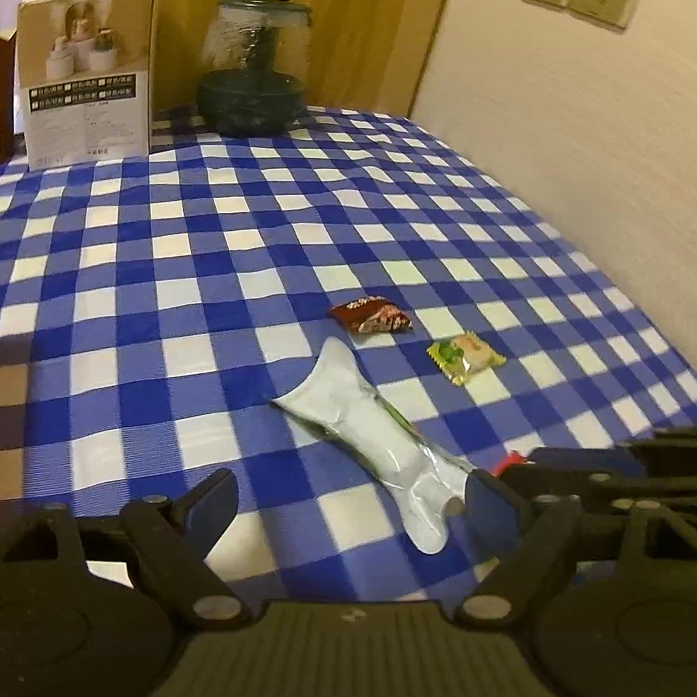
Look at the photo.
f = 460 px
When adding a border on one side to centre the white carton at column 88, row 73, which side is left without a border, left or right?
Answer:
Right
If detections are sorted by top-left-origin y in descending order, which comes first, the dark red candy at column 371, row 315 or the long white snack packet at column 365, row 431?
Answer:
The long white snack packet
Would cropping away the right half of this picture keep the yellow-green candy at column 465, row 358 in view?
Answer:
No
